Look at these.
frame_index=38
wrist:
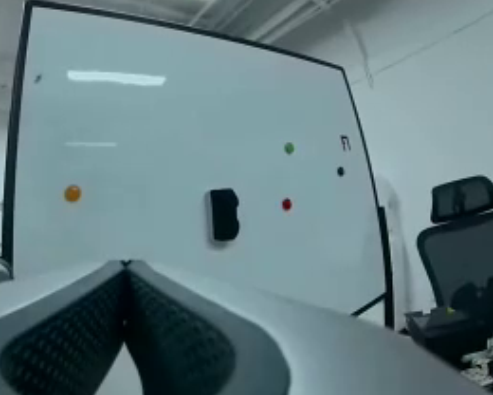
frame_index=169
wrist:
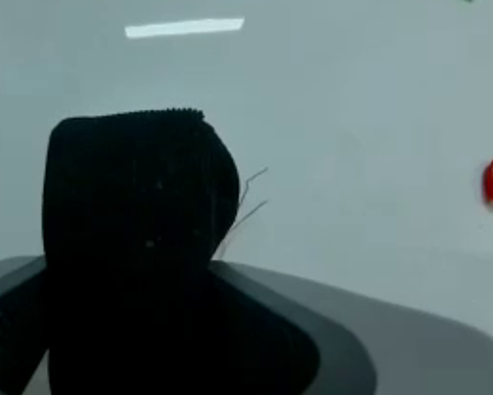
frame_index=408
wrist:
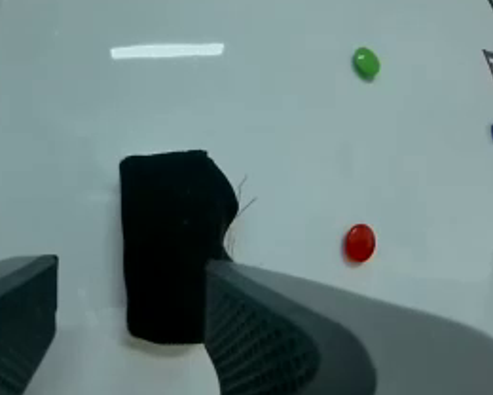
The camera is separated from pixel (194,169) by 185 mm.
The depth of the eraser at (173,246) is 174 mm.
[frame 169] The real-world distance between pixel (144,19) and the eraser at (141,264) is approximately 115 mm.
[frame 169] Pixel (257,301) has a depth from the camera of 90 mm.
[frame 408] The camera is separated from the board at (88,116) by 178 mm.
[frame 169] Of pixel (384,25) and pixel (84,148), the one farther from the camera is pixel (384,25).
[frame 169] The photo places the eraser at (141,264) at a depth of 95 mm.
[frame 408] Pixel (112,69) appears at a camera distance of 187 mm.
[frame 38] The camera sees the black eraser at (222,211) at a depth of 682 mm.
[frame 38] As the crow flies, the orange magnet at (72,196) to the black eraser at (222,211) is 335 mm.
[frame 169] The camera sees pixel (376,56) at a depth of 163 mm.
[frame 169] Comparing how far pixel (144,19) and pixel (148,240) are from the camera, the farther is pixel (144,19).
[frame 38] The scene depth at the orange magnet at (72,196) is 490 mm.
